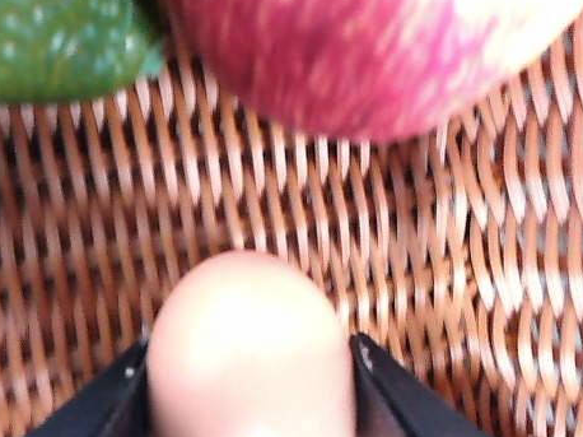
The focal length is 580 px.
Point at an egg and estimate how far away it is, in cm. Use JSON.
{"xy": [250, 368], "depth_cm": 10.2}
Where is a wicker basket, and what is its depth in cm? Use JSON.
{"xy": [15, 241], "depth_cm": 13.4}
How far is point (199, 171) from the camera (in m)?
0.139
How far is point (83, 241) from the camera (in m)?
0.136
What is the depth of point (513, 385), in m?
0.145
